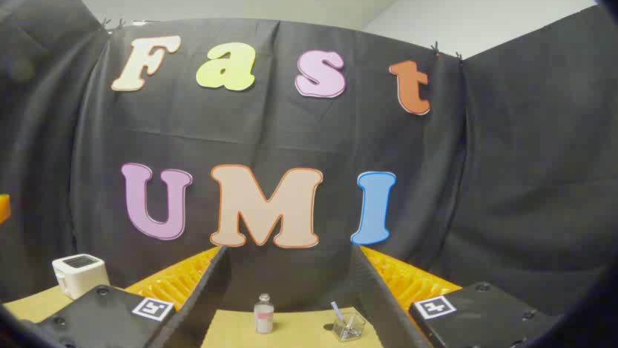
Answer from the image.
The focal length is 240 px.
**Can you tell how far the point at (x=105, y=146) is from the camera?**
64.2 centimeters from the camera.

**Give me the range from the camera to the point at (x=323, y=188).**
Close to 82.1 centimeters.

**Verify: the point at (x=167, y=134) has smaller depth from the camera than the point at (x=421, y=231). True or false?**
True

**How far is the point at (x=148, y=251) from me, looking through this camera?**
The camera is 69.1 centimeters from the point at (x=148, y=251).

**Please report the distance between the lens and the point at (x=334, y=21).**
About 204.7 centimeters.

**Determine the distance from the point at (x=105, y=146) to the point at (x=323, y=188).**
Around 82.4 centimeters.

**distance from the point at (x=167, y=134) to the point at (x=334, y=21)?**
About 227.5 centimeters apart.

